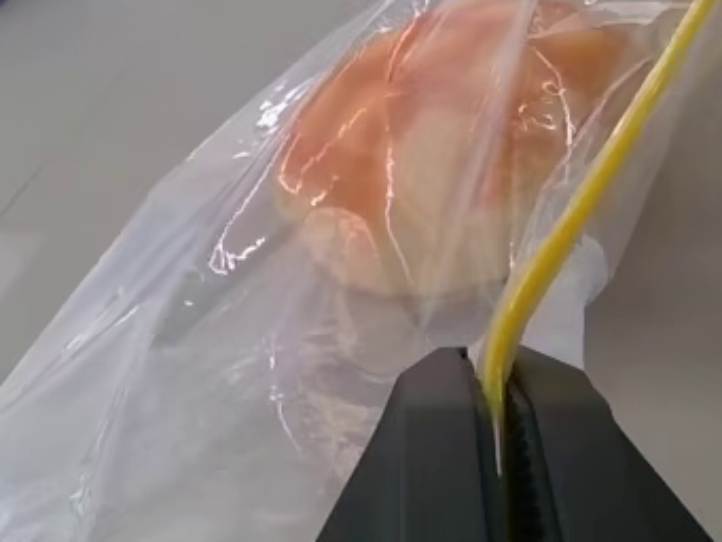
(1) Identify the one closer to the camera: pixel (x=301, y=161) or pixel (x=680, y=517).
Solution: pixel (x=680, y=517)
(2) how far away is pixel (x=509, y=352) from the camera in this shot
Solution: approximately 8.5cm
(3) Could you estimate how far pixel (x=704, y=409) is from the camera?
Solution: approximately 15.2cm
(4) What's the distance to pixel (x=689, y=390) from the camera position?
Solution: approximately 15.5cm
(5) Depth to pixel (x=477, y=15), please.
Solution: approximately 19.1cm
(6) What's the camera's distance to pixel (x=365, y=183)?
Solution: approximately 17.9cm
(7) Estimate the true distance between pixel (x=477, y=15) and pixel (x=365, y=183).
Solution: approximately 4.8cm
